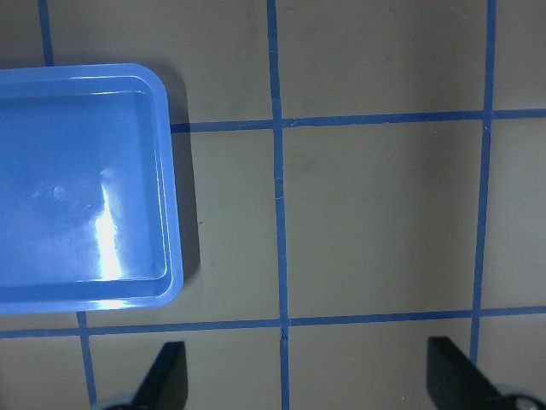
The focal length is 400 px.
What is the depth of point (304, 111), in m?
0.44
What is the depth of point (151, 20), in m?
0.42
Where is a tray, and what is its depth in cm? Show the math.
Location: (90, 235)
Edge pixels: (81, 65), (92, 309)
Size in the image = √((92 − 81)² + (309 − 65)²) = 244 px
Real size ≈ 26.7 cm
Distance = focal length × real size ÷ size in the image = 400 × 26.7 ÷ 244 = 43.8 cm
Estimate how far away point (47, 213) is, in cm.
45.9
